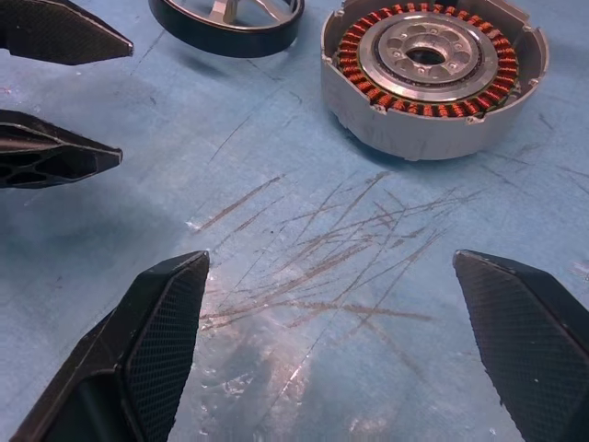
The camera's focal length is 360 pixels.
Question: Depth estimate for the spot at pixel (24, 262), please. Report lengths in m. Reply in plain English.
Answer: Somewhere near 0.152 m.

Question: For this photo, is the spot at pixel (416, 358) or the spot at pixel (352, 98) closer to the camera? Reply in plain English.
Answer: the spot at pixel (416, 358)

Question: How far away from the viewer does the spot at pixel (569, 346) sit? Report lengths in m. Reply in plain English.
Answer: About 0.061 m.

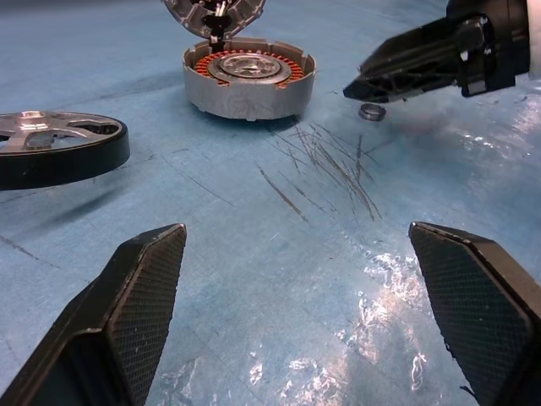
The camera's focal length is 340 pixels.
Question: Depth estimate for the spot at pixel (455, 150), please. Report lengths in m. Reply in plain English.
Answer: Somewhere near 0.232 m.

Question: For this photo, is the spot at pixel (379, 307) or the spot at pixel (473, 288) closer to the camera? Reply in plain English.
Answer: the spot at pixel (473, 288)

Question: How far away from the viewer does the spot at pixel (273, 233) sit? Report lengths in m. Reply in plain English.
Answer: About 0.161 m.

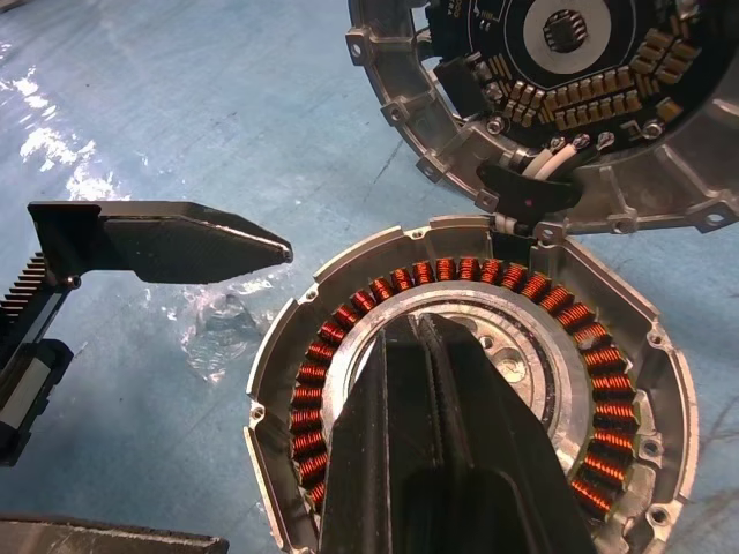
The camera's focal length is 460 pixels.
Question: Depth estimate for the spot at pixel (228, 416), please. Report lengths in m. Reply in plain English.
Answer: Somewhere near 0.148 m.

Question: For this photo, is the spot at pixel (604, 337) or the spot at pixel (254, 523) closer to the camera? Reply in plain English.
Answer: the spot at pixel (604, 337)

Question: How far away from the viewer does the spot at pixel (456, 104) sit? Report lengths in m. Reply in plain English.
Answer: About 0.108 m.

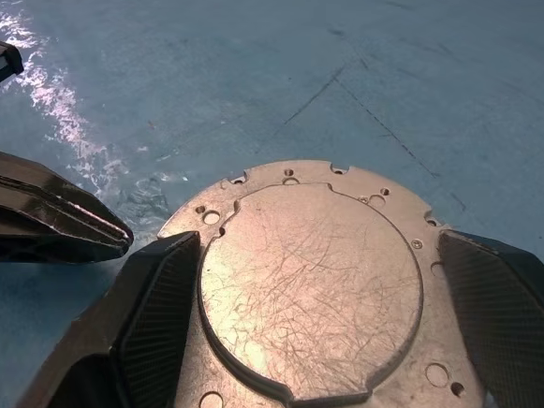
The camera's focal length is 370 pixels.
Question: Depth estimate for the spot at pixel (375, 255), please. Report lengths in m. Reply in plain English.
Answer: Somewhere near 0.096 m.

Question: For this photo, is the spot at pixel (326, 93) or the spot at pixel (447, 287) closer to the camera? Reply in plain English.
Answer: the spot at pixel (447, 287)

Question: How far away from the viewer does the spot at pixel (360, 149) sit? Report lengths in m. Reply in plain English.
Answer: About 0.180 m.

